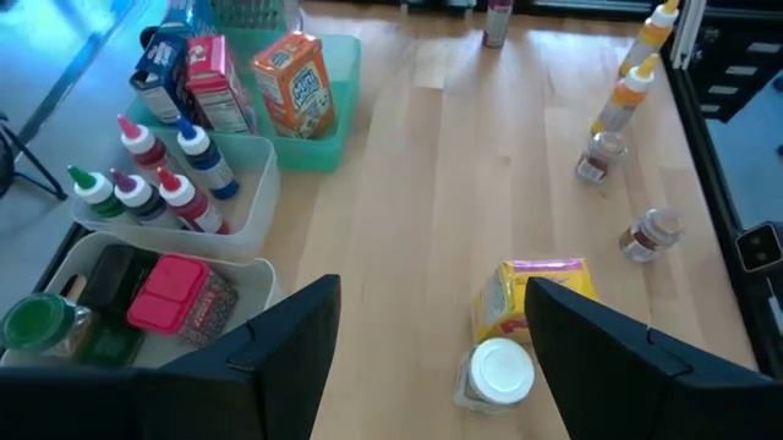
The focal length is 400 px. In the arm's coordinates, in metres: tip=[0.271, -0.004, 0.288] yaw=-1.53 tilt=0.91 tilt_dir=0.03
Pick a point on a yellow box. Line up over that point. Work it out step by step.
Yellow box: pixel (507, 304)
Where the gripper would land: (402, 416)
Gap right in the image: about 0.076 m
Gap up in the image: about 0.062 m
Image right, in the arm's axes = (cos(yaw), sin(yaw)) = (cos(-1.53), sin(-1.53)) = (0.041, -0.999)
Image up, in the arm's axes = (-sin(yaw), cos(yaw)) = (0.999, 0.041)
Move = gap right * image right + gap up * image up = 0.076 * (0.041, -0.999) + 0.062 * (0.999, 0.041) = (0.065, -0.073) m
Target = tip + move = (0.271, -0.004) + (0.065, -0.073) = (0.336, -0.077) m
Length of the move = sqrt(0.065^2 + (-0.073)^2) = 0.098 m
Lined up before the move (within 0.02 m)? 0.098 >= 0.02, so no
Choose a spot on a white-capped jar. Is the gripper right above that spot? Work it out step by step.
White-capped jar: pixel (500, 372)
Where the gripper would land: (402, 416)
Gap right in the image: about 0.068 m
Gap up in the image: about 0.017 m
Image right, in the arm's axes = (cos(yaw), sin(yaw)) = (cos(-1.53), sin(-1.53)) = (0.041, -0.999)
Image up, in the arm's axes = (-sin(yaw), cos(yaw)) = (0.999, 0.041)
Move = gap right * image right + gap up * image up = 0.068 * (0.041, -0.999) + 0.017 * (0.999, 0.041) = (0.020, -0.067) m
Target = tip + move = (0.271, -0.004) + (0.020, -0.067) = (0.291, -0.071) m
Length of the move = sqrt(0.020^2 + (-0.067)^2) = 0.070 m
Lined up (within 0.02 m)? 0.070 >= 0.02, so no
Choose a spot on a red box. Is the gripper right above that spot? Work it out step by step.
Red box: pixel (171, 293)
Where the gripper would land: (402, 416)
Gap right in the image: about -0.196 m
Gap up in the image: about 0.084 m
Image right, in the arm's axes = (cos(yaw), sin(yaw)) = (cos(-1.53), sin(-1.53)) = (0.041, -0.999)
Image up, in the arm's axes = (-sin(yaw), cos(yaw)) = (0.999, 0.041)
Move = gap right * image right + gap up * image up = -0.196 * (0.041, -0.999) + 0.084 * (0.999, 0.041) = (0.076, 0.199) m
Target = tip + move = (0.271, -0.004) + (0.076, 0.199) = (0.347, 0.195) m
Length of the move = sqrt(0.076^2 + 0.199^2) = 0.213 m
Lined up (within 0.02 m)? 0.213 >= 0.02, so no
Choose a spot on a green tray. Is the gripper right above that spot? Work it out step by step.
Green tray: pixel (321, 154)
Where the gripper would land: (402, 416)
Gap right in the image: about -0.094 m
Gap up in the image: about 0.274 m
Image right, in the arm's axes = (cos(yaw), sin(yaw)) = (cos(-1.53), sin(-1.53)) = (0.041, -0.999)
Image up, in the arm's axes = (-sin(yaw), cos(yaw)) = (0.999, 0.041)
Move = gap right * image right + gap up * image up = -0.094 * (0.041, -0.999) + 0.274 * (0.999, 0.041) = (0.270, 0.105) m
Target = tip + move = (0.271, -0.004) + (0.270, 0.105) = (0.541, 0.101) m
Length of the move = sqrt(0.270^2 + 0.105^2) = 0.290 m
Lined up (within 0.02 m)? 0.290 >= 0.02, so no
